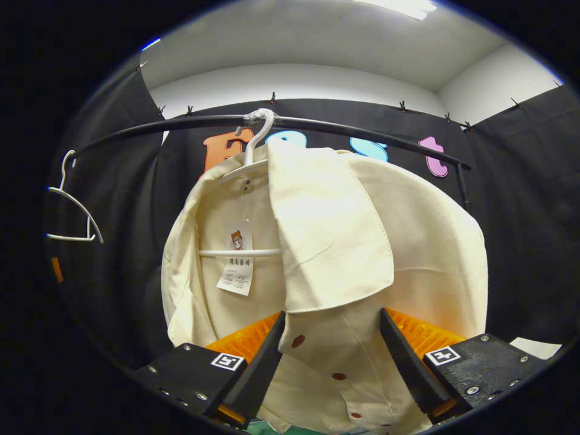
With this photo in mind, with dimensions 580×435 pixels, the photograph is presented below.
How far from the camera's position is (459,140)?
2.835 ft

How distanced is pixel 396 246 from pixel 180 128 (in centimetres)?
30.3

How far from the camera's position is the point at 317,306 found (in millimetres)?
91

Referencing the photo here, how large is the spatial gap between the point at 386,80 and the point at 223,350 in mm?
2598

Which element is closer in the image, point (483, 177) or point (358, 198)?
point (358, 198)

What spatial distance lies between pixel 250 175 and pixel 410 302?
8.69 inches

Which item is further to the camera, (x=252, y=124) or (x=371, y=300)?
(x=252, y=124)

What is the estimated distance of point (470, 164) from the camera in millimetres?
818

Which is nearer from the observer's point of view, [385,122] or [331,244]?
[331,244]

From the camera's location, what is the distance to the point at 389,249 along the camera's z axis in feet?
0.364

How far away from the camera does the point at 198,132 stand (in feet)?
3.416

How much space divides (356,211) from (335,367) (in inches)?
6.20

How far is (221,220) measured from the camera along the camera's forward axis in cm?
24.2

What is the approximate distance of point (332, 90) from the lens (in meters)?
1.347

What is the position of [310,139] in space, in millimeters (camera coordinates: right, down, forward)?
(95, -463, 940)

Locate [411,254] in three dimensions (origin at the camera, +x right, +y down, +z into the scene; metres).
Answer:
(0.081, 0.029, 0.109)

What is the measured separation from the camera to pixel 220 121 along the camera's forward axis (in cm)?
22.3
